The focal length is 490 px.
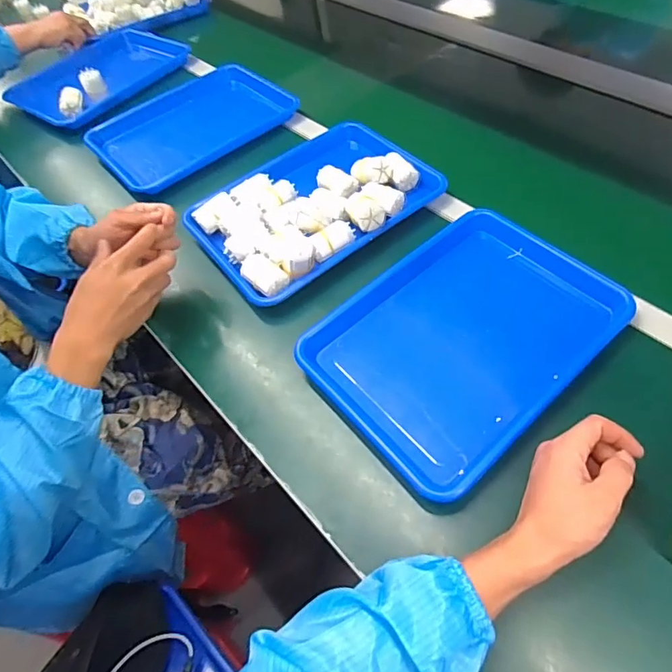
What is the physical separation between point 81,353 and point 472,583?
434 millimetres

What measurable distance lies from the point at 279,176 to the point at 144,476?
18.50 inches

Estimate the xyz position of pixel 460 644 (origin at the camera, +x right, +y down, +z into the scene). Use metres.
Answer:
(0.092, 0.221, 0.363)

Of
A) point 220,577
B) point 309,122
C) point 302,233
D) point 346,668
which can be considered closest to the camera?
point 346,668

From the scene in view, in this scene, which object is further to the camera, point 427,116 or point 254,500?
point 254,500

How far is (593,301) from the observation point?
0.559 meters

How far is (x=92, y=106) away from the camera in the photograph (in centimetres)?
101.8

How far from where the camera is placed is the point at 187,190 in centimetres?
84.9

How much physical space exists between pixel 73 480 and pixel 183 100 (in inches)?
29.94

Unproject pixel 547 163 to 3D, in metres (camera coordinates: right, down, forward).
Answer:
(0.372, -0.304, 0.802)

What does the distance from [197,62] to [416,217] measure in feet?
2.384

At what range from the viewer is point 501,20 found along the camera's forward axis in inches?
68.41

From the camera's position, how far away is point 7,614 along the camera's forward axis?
0.740 metres

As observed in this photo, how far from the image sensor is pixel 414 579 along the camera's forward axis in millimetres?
375

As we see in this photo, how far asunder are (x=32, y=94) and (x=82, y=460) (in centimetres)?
92.0

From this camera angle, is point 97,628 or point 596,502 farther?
point 97,628

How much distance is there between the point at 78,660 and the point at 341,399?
54.4 cm

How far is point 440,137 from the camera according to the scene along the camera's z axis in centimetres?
94.4

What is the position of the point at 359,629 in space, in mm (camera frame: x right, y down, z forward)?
(19, 212, 373)

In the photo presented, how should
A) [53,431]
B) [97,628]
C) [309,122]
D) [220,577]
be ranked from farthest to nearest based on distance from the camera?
[220,577], [309,122], [97,628], [53,431]

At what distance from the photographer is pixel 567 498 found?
1.249 feet

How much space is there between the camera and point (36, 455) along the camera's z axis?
51.7 cm

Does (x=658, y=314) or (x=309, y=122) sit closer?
(x=658, y=314)
